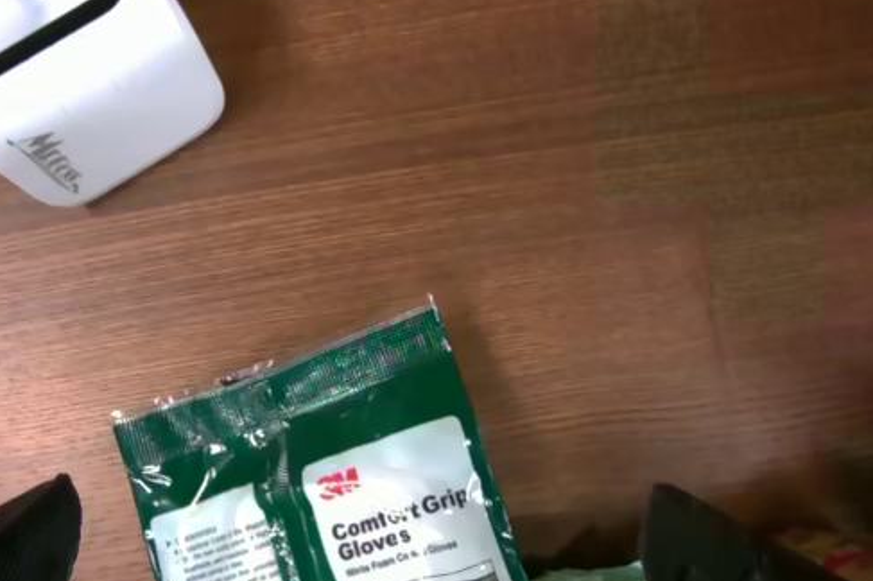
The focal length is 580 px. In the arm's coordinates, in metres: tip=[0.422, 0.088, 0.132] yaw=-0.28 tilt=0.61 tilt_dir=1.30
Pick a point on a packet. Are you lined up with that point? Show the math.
Packet: at (319, 499)
Going straight down, the gripper lands at: (362, 454)
Error right in the picture ≈ -0.015 m
Error up in the picture ≈ -0.016 m
Picture right, in the arm's axes = (cos(yaw), sin(yaw)) = (cos(-0.28), sin(-0.28)) = (0.961, -0.276)
Picture up, in the arm's axes = (-sin(yaw), cos(yaw)) = (0.276, 0.961)
Move = error right · picture right + error up · picture up = -0.015 · (0.961, -0.276) + (-0.016) · (0.276, 0.961) = (-0.019, -0.011) m
New position = tip + move = (0.422, 0.088) + (-0.019, -0.011) = (0.403, 0.077) m
Length of the move = √((-0.019)² + (-0.011)²) = 0.022 m
Lined up (within 0.02 m)? 0.022 ≥ 0.02, so no
